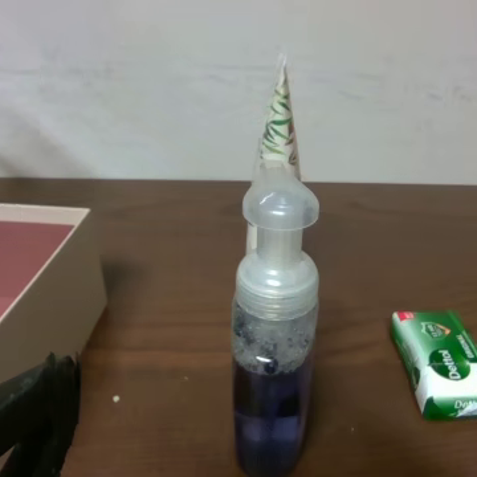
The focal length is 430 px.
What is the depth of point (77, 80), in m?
0.521
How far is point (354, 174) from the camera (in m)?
0.629
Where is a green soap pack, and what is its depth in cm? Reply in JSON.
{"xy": [457, 386], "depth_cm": 28.1}
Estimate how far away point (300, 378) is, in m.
0.214
